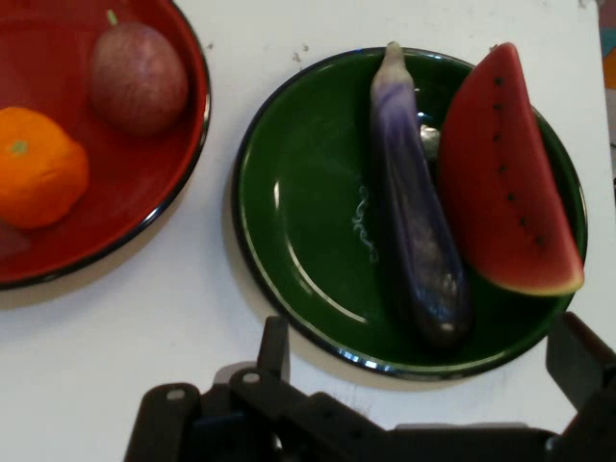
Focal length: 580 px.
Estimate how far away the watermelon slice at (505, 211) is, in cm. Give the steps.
Actual span ~ 14.2 cm
Opposite edges: (465, 80), (531, 294)
Apparent span = sqrt((531 - 465)**2 + (294 - 80)**2) = 224 px
Distance from the camera = focal length * actual span / apparent span = 580 * 14.2 / 224 = 36.8 cm
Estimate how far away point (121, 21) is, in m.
0.42
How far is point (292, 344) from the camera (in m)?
0.36
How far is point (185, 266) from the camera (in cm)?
36.8
